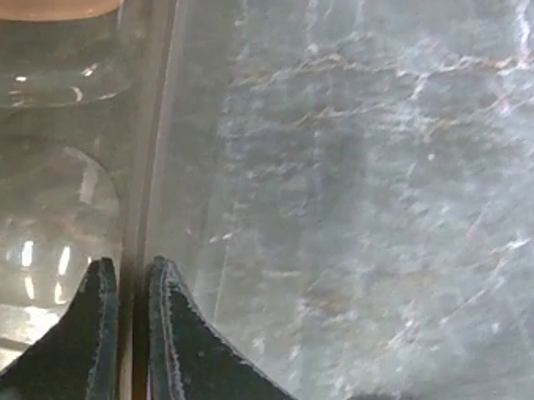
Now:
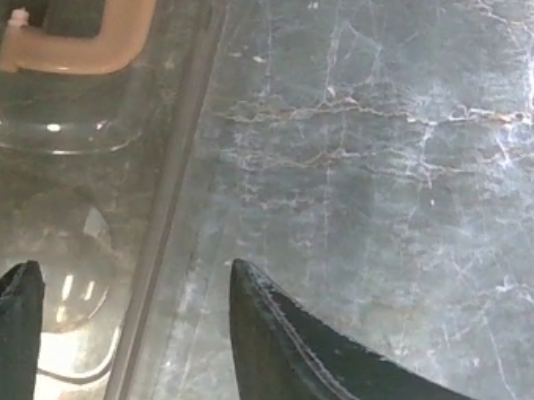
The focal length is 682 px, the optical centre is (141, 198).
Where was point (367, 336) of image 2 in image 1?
[371, 309]
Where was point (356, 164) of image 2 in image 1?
[346, 123]
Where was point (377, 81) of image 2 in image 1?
[361, 35]
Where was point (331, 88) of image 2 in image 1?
[313, 47]
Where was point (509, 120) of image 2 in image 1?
[503, 66]
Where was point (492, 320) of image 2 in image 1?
[508, 280]
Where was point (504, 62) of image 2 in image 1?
[492, 8]
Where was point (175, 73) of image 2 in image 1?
[145, 42]
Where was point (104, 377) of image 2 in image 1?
hidden
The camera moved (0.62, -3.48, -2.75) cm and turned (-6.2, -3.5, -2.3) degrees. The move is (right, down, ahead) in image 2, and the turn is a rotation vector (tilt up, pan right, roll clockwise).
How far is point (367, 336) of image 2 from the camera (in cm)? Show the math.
Same point in image 1: (371, 309)
Lens distortion: small
Corrected for the turn = (371, 309) rotated by (6.2, 3.5, 2.3) degrees = (412, 246)
Parallax in y = 246 - 336 = -90 px
Pixels from centre = 246 - 198 = 48 px
Depth = (focal length · move down - pixels from centre · move ahead) / parallax = (682 · (-3.48) - 48 · (-2.75)) / (-90) = (-2373.36 - (-132)) / (-90) = -2241.36 / (-90) = 24.9 cm
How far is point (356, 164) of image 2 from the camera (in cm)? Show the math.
Same point in image 1: (346, 123)
Lens distortion: small
Corrected for the turn = (346, 123) rotated by (6.2, 3.5, 2.3) degrees = (401, 54)
Parallax in y = 54 - 164 = -110 px
Pixels from centre = 54 - 198 = -144 px
Depth = (focal length · move down - pixels from centre · move ahead) / parallax = (682 · (-3.48) - (-144) · (-2.75)) / (-110) = (-2373.36 - 396) / (-110) = -2769.36 / (-110) = 25.2 cm
